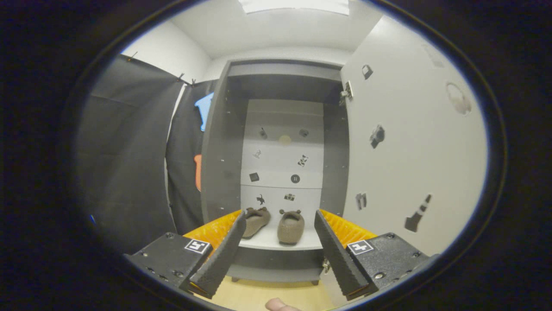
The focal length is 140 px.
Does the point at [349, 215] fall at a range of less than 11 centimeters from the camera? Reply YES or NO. NO
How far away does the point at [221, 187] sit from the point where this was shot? 38.2 centimeters
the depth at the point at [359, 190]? 25.6 centimeters
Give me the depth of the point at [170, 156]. 75.7 centimeters
